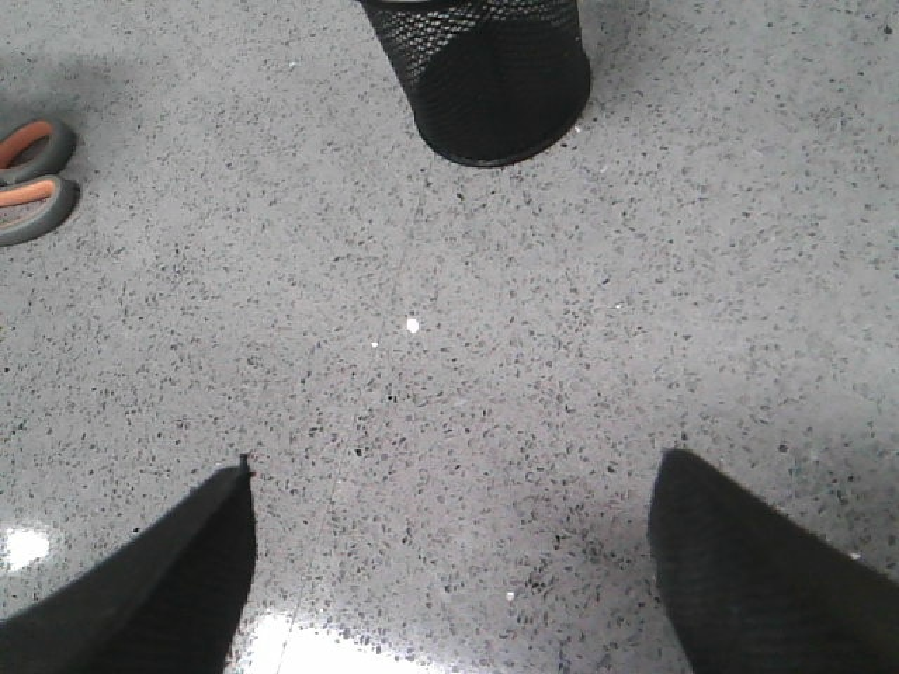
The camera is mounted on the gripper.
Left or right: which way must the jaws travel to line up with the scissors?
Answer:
Left
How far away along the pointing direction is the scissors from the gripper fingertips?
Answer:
11.0 inches
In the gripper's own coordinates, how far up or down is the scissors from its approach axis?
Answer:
Up 0.4 inches
